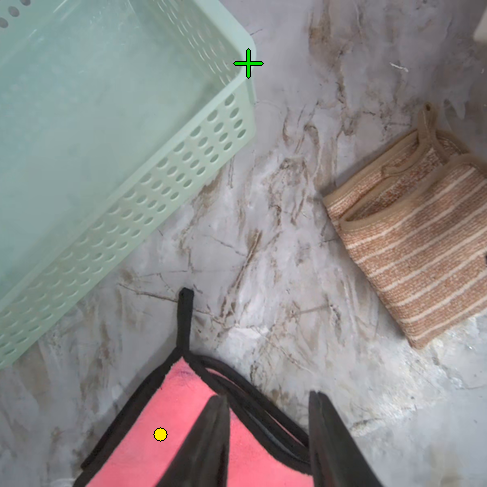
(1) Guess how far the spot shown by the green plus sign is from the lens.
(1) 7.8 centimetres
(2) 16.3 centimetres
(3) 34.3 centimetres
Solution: 2
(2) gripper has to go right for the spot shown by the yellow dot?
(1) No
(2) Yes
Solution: 1
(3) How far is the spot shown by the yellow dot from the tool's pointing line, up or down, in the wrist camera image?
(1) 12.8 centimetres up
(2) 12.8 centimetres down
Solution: 2
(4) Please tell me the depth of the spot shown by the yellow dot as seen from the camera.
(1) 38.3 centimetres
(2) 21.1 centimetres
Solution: 2
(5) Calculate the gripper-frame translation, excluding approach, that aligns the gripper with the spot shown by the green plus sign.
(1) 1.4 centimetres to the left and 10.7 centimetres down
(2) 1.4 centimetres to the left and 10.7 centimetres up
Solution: 2
